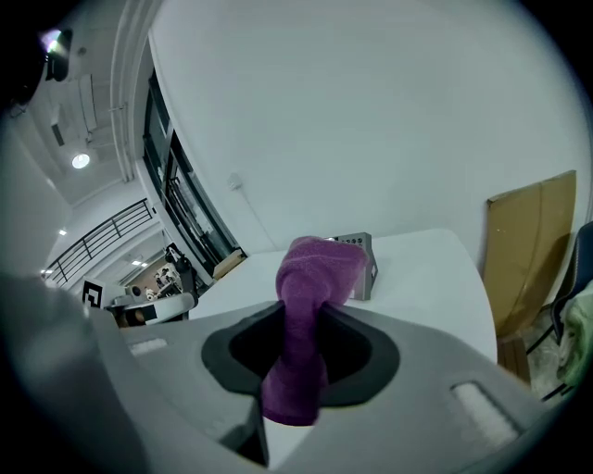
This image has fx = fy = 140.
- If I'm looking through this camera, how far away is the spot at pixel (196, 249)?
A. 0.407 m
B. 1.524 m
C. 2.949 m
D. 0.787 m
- C
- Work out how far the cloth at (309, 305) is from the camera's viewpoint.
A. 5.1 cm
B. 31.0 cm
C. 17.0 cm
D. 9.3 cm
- D
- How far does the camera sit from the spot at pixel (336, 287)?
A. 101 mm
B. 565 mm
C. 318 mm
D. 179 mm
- A
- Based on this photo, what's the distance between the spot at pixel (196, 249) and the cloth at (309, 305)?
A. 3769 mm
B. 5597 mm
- A
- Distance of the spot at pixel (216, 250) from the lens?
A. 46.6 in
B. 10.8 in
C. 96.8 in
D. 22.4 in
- C
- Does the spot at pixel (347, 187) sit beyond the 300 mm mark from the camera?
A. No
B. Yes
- B
